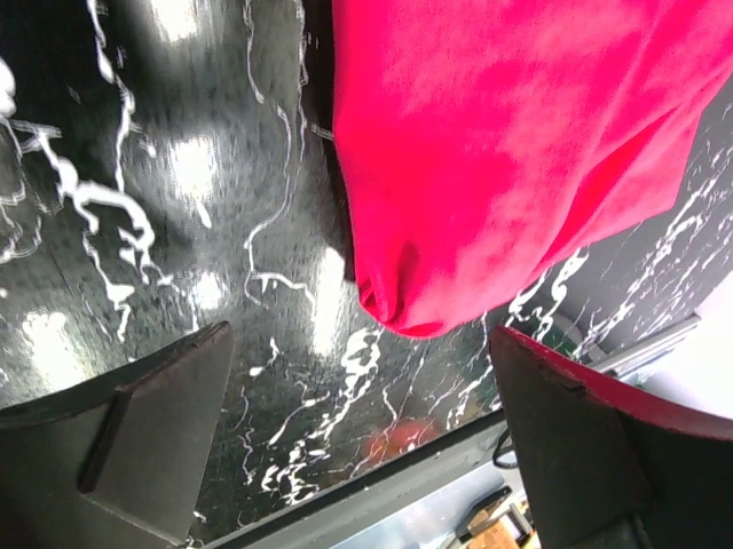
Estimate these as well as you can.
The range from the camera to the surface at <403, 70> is 12.8cm.
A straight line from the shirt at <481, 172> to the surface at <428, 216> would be 2.4cm long.
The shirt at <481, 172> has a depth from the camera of 15.4cm.
